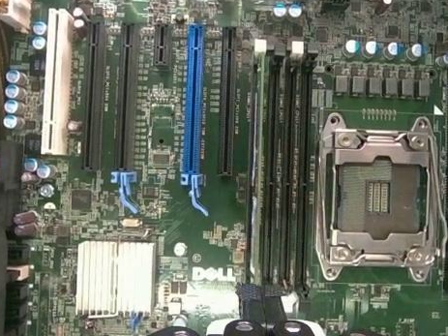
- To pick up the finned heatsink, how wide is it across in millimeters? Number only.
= 45
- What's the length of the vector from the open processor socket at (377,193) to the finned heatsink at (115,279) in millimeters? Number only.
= 168
